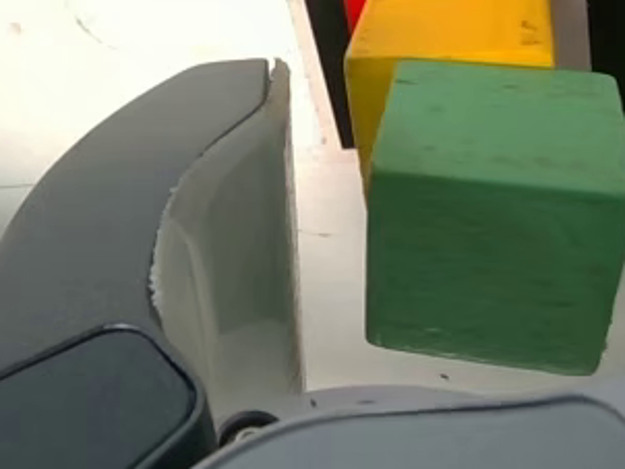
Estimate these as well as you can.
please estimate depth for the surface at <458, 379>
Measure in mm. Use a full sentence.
In this image, the depth of the surface at <458, 379> is roughly 315 mm.
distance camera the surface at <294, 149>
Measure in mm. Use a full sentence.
The z-distance from the camera to the surface at <294, 149> is 271 mm.
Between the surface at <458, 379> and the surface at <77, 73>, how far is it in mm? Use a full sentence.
The straight-line distance between the surface at <77, 73> and the surface at <458, 379> is 180 mm.
